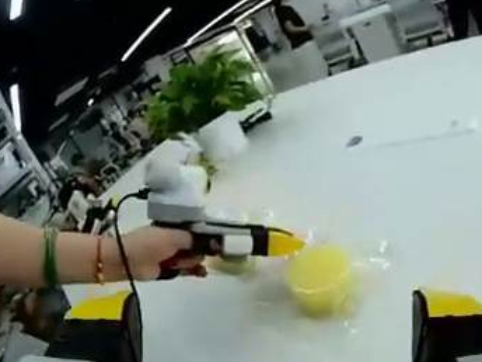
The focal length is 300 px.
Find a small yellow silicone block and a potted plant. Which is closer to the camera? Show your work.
Small yellow silicone block: pixel (318, 272), depth ≈ 30.0 cm
Potted plant: pixel (203, 94), depth ≈ 80.6 cm
Comparison: 30.0 < 80.6
Closer: small yellow silicone block
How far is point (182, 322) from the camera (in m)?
0.38
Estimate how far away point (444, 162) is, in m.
0.39
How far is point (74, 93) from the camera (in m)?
4.66
